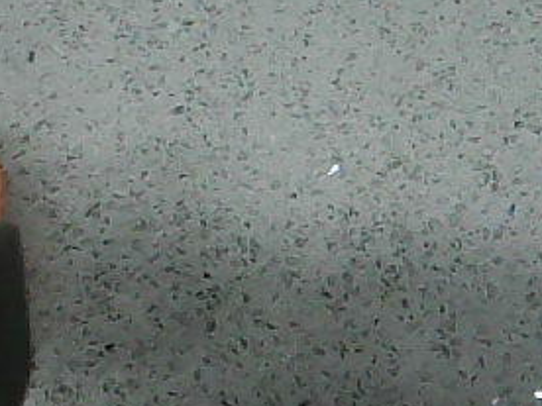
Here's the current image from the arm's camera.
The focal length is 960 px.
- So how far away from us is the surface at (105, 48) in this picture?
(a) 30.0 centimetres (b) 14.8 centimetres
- a
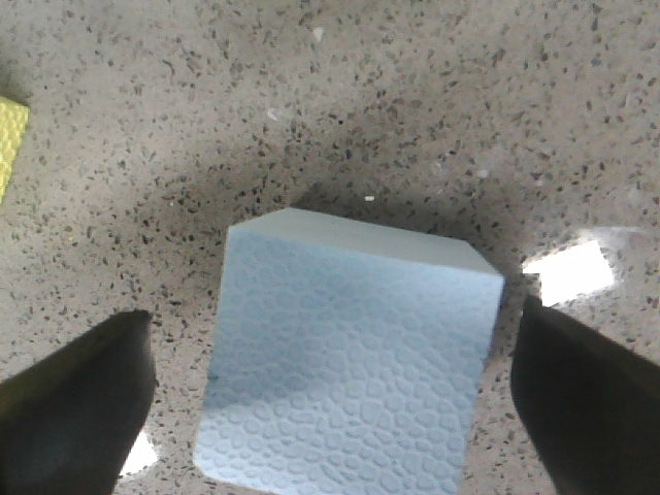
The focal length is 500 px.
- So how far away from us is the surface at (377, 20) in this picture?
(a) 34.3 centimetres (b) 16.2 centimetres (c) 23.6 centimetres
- b
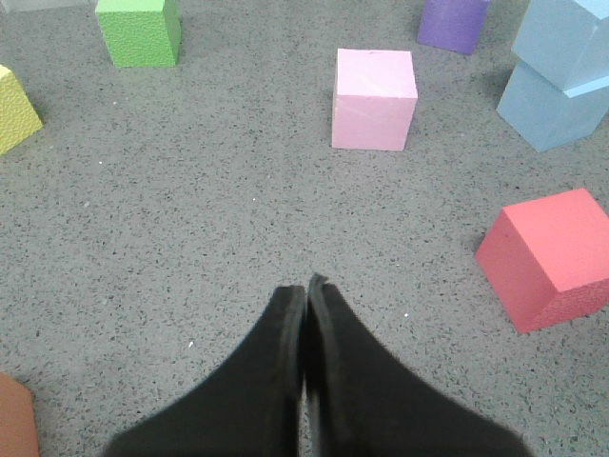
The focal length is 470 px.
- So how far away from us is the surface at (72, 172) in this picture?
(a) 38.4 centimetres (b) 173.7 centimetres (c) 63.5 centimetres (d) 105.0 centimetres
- a
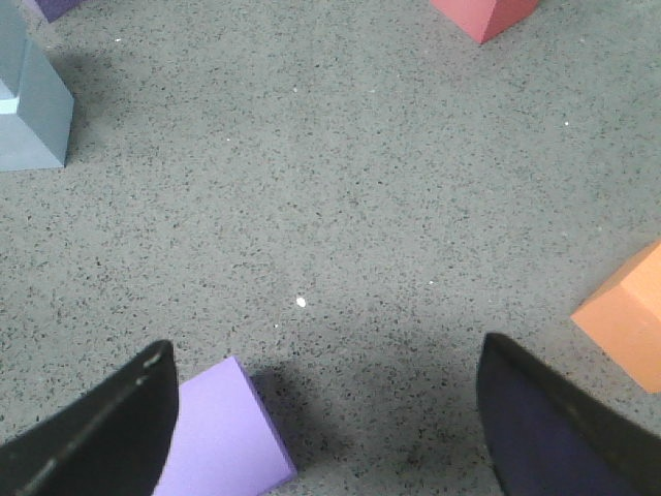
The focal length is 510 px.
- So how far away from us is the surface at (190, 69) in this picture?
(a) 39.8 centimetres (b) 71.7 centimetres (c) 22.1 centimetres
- a
